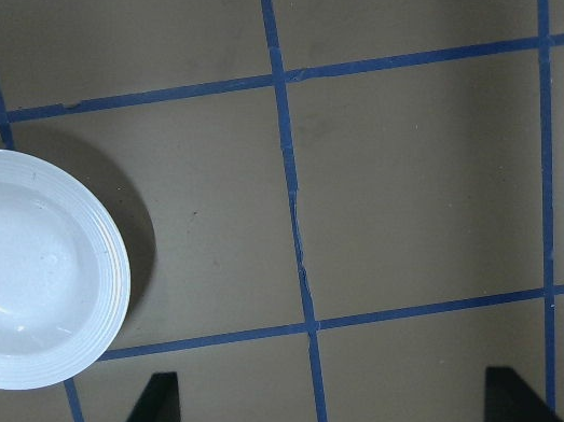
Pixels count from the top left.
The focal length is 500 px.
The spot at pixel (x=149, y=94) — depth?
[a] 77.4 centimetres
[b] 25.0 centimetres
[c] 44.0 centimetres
[c] 44.0 centimetres
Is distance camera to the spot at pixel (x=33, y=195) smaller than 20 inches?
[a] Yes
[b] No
[a] Yes
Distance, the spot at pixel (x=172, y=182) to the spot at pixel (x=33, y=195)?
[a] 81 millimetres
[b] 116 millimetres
[b] 116 millimetres
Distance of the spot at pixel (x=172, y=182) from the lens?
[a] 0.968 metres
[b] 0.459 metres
[b] 0.459 metres
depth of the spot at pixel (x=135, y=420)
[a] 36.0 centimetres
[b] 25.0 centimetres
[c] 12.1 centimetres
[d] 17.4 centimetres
[c] 12.1 centimetres
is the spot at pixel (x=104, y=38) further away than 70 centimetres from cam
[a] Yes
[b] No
[b] No
